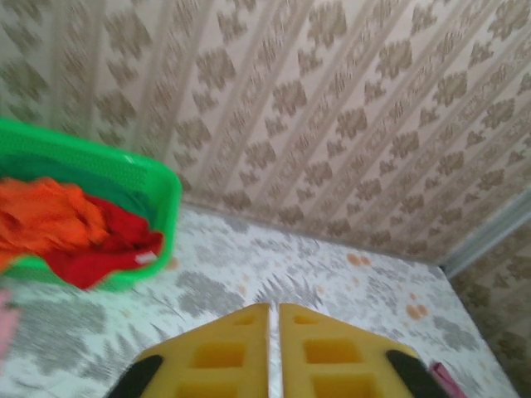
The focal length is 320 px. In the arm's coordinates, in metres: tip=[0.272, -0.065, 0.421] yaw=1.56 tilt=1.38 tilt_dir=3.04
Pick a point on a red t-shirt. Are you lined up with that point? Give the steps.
Red t-shirt: pixel (104, 258)
Where the gripper would land if it went straight down: below the image
Error right in the image ~ -0.098 m
Error up in the image ~ 0.223 m
Image right, in the arm's axes = (cos(yaw), sin(yaw)) = (cos(1.56), sin(1.56)) = (0.011, 1.000)
Image up, in the arm's axes = (-sin(yaw), cos(yaw)) = (-1.000, 0.011)
Move = error right * image right + error up * image up = -0.098 * (0.011, 1.000) + 0.223 * (-1.000, 0.011) = (-0.224, -0.096) m
New position = tip + move = (0.272, -0.065) + (-0.224, -0.096) = (0.048, -0.161) m
Distance to move = sqrt((-0.224)**2 + (-0.096)**2) = 0.244 m
Lined up (within 0.02 m)? 0.244 >= 0.02, so no
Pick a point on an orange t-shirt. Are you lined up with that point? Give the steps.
Orange t-shirt: pixel (46, 217)
Where the gripper would land if it went straight down: below the image
Error right in the image ~ -0.181 m
Error up in the image ~ 0.247 m
Image right, in the arm's axes = (cos(yaw), sin(yaw)) = (cos(1.56), sin(1.56)) = (0.011, 1.000)
Image up, in the arm's axes = (-sin(yaw), cos(yaw)) = (-1.000, 0.011)
Move = error right * image right + error up * image up = -0.181 * (0.011, 1.000) + 0.247 * (-1.000, 0.011) = (-0.249, -0.178) m
New position = tip + move = (0.272, -0.065) + (-0.249, -0.178) = (0.023, -0.243) m
Distance to move = sqrt((-0.249)**2 + (-0.178)**2) = 0.306 m
Lined up (within 0.02 m)? 0.306 >= 0.02, so no
